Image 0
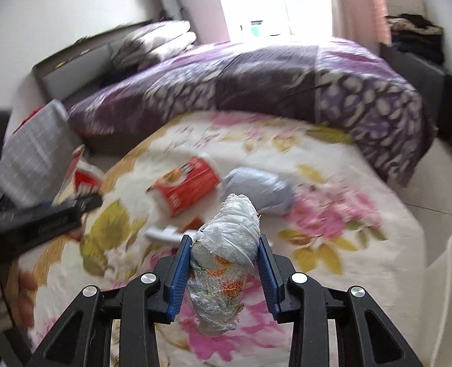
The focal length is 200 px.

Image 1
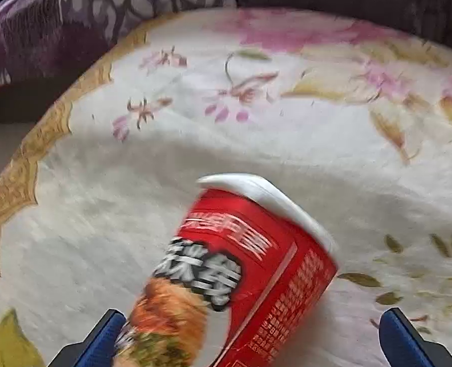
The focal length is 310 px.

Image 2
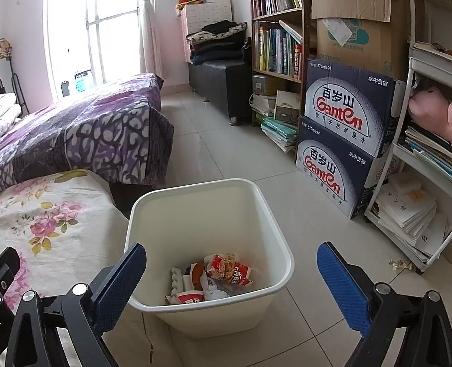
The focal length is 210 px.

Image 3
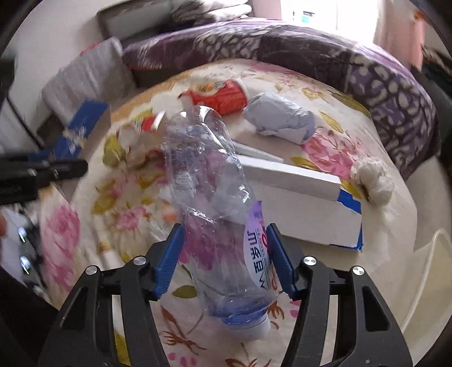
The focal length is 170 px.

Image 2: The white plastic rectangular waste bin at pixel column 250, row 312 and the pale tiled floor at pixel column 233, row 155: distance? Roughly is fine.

803 millimeters.

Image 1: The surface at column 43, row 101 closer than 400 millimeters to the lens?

No.

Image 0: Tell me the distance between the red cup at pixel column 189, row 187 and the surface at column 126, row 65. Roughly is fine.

1749 millimeters.

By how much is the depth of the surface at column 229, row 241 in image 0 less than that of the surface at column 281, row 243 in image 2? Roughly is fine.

169 millimeters.

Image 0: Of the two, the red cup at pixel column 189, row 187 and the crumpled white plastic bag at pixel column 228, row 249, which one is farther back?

The red cup.

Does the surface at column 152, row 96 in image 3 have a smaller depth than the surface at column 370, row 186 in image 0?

No.

